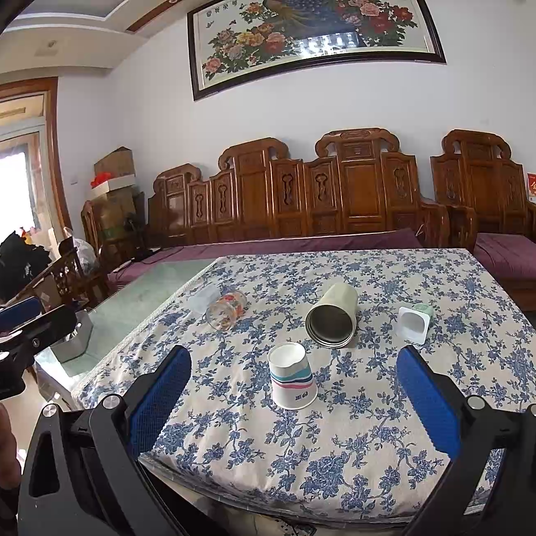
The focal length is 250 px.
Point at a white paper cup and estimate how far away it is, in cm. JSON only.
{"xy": [294, 384], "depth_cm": 32.7}
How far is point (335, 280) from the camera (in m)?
0.713
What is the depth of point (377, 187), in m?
1.388
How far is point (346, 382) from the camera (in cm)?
37.4
